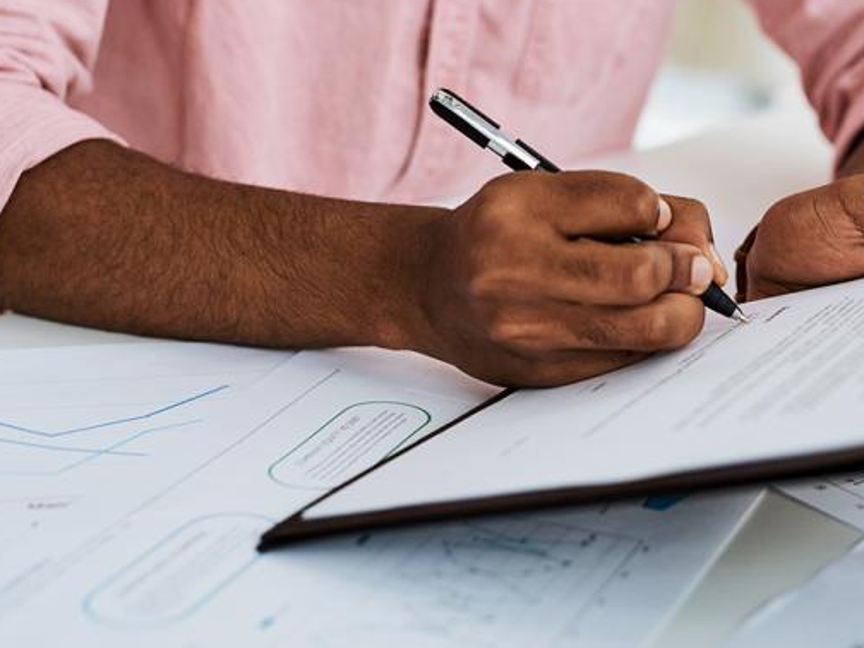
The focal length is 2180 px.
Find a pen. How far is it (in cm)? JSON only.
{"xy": [535, 162], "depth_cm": 80.8}
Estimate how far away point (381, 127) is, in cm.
107.8
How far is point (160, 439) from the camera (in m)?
0.723
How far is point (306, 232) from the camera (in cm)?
80.4
